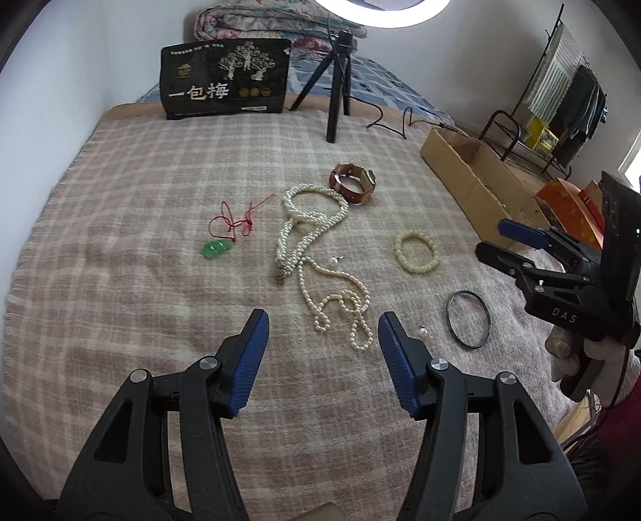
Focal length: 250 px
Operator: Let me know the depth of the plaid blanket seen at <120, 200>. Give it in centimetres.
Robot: 22.4 cm
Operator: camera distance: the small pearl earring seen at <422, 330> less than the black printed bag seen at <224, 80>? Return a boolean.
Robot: true
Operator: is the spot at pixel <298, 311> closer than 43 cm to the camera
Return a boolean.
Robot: true
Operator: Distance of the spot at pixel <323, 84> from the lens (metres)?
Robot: 0.626 m
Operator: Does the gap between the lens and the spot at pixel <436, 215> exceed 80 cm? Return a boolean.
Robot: false
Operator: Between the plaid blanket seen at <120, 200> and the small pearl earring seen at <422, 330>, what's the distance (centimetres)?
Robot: 37.0 cm
